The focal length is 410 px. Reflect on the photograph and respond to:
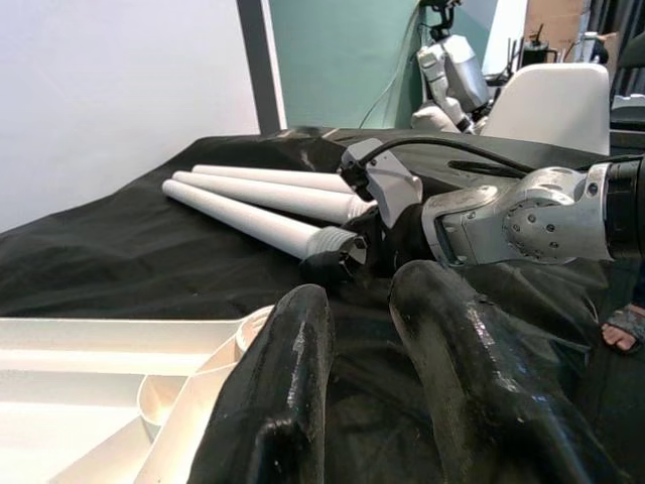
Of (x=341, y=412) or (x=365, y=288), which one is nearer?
(x=341, y=412)

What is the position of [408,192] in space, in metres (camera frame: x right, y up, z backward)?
(0.068, 0.045, -0.351)

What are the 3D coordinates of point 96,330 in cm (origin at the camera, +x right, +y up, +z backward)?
(-18.8, -6.9, -32.9)

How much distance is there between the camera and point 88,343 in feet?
1.089

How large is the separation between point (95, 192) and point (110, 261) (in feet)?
0.986

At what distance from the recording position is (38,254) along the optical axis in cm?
50.7

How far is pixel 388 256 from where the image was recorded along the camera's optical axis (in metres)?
0.358

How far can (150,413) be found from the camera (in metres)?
0.263

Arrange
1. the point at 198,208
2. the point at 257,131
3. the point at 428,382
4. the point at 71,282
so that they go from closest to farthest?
the point at 428,382 → the point at 71,282 → the point at 198,208 → the point at 257,131

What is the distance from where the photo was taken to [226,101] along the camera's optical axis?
0.864 m

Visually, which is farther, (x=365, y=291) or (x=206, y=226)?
(x=206, y=226)

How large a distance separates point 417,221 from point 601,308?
0.168 metres

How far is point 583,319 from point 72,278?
1.662 feet

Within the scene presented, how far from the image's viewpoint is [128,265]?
461 millimetres

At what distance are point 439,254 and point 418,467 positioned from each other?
156 millimetres

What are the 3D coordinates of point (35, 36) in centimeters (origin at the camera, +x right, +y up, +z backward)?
(-43.3, 30.8, -59.8)

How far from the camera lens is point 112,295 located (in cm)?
41.7

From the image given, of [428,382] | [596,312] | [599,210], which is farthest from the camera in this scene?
[596,312]

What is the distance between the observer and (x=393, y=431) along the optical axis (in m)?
0.252

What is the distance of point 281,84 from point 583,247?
3.096ft

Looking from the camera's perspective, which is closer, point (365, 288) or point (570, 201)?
point (570, 201)

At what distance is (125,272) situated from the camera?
1.476ft

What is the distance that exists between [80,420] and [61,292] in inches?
8.15
